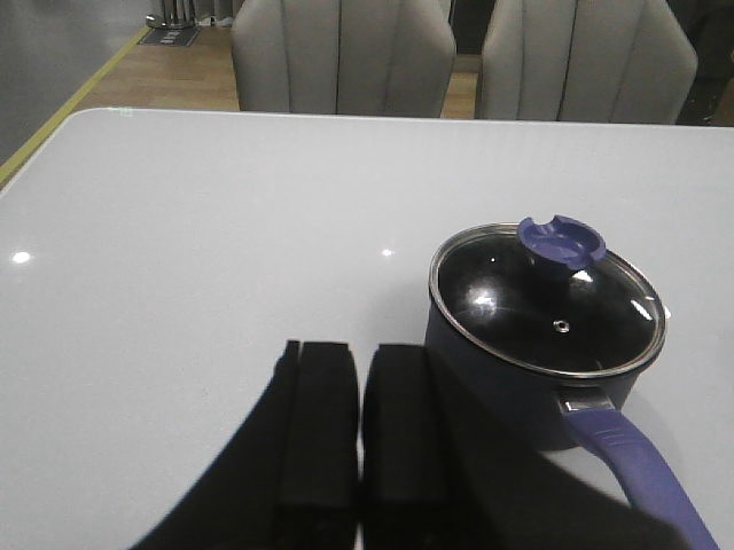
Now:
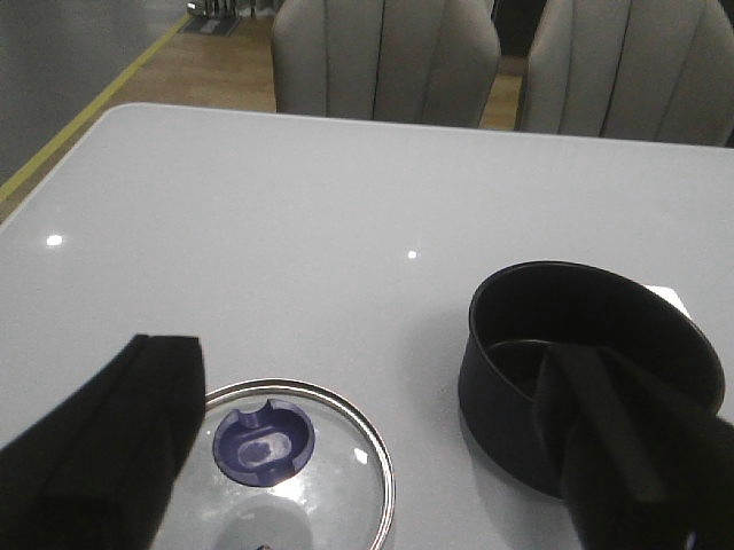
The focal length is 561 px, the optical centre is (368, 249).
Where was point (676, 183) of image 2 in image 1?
[624, 161]
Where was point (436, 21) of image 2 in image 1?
[392, 19]
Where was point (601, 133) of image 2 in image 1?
[557, 122]
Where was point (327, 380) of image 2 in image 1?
hidden
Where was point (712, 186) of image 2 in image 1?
[659, 162]
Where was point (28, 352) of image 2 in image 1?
[2, 345]
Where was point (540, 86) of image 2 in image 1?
[496, 78]
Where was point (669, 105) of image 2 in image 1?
[619, 93]
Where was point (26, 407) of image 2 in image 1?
[4, 396]
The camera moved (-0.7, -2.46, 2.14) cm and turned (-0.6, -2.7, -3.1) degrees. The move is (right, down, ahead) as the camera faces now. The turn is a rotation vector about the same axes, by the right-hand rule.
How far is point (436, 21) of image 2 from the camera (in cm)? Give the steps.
Same point in image 1: (392, 19)
Lens distortion: small
With the camera's turn undone = (392, 19) rotated by (0.6, 2.7, 3.1) degrees = (431, 14)
Parallax in y = 14 − 21 = -7 px, too small to triangulate
Depth by eye ≈ 120.5 cm
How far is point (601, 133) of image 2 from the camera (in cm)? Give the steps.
Same point in image 1: (557, 122)
Lens distortion: small
With the camera's turn undone = (557, 122) rotated by (0.6, 2.7, 3.1) degrees = (594, 125)
Parallax in y = 125 − 133 = -8 px, too small to triangulate
Depth by eye ≈ 132.0 cm
